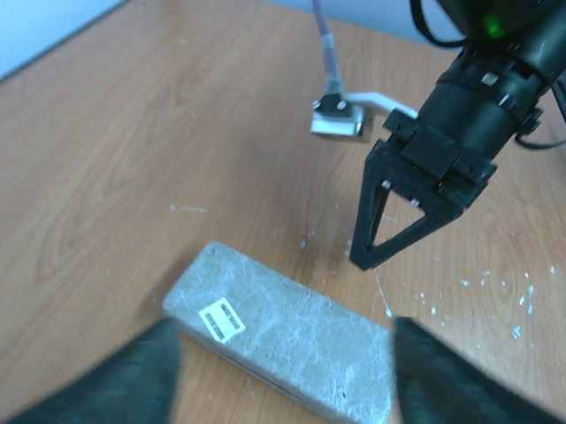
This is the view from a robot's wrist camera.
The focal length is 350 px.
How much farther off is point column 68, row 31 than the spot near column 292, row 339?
10.6 inches
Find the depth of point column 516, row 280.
12.6 inches
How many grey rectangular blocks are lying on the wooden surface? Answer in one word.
One
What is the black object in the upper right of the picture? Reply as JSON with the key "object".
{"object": "black robot gripper"}
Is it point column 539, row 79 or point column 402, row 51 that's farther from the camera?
Point column 402, row 51
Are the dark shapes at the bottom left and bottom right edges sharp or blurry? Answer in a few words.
Blurry and out of focus
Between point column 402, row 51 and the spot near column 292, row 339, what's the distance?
21.1 inches
